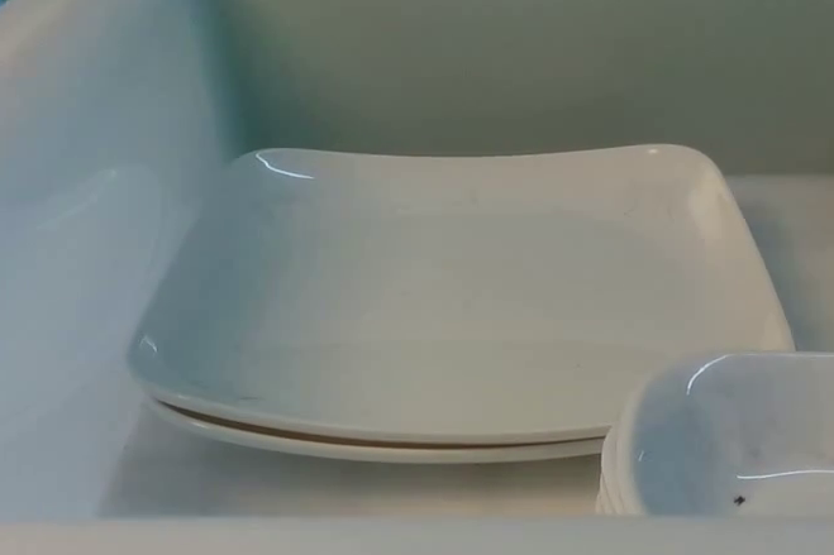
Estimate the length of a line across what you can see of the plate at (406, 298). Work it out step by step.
Actual size: about 24.1 cm
Edges: (152, 300), (775, 292)
Size in the image = sqrt((775 - 152)^2 + (300 - 292)^2) = 623 px
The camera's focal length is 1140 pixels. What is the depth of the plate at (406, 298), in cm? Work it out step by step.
Distance from the camera = focal length * actual size / size in the image = 1140 * 24.1 / 623 = 44.1 cm
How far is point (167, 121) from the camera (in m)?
0.482
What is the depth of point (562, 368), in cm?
42.7
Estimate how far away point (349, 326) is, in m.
0.458
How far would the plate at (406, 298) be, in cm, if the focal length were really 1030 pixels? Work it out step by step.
Distance from the camera = focal length * actual size / size in the image = 1030 * 24.1 / 623 = 39.8 cm
